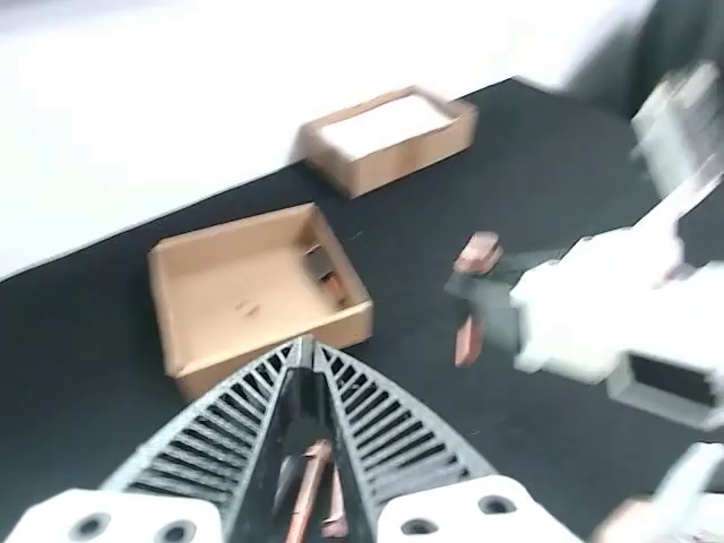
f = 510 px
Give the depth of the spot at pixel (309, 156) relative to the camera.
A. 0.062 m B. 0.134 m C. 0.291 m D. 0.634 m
D.
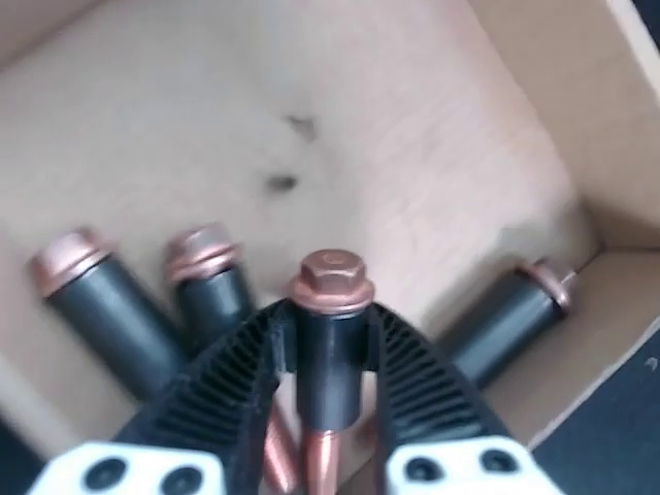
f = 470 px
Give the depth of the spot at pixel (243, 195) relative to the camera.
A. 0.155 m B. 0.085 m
A.
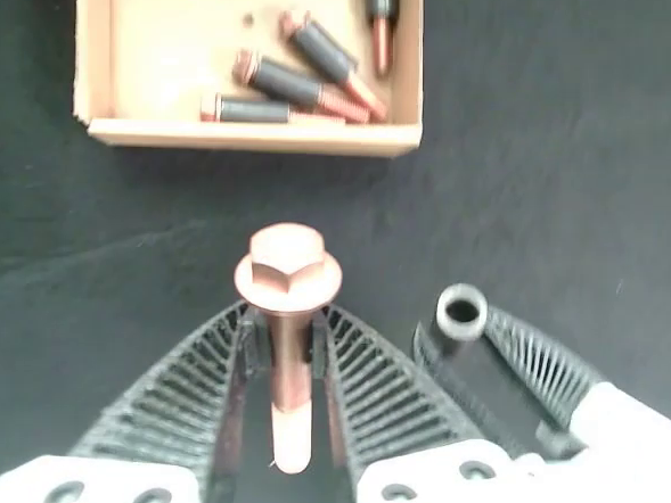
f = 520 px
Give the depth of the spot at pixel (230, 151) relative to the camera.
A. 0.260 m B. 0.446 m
A.
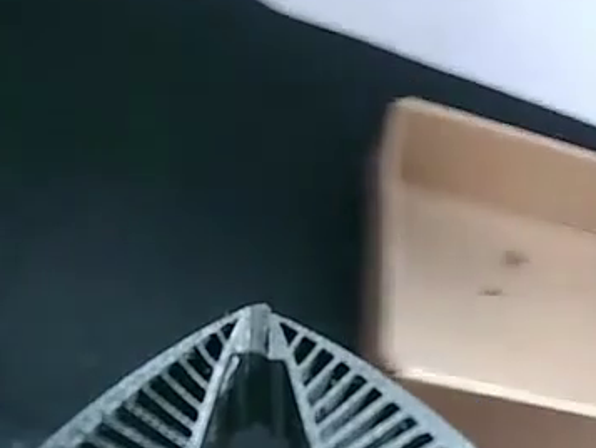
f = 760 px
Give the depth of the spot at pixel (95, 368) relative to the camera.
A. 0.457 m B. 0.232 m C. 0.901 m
B.
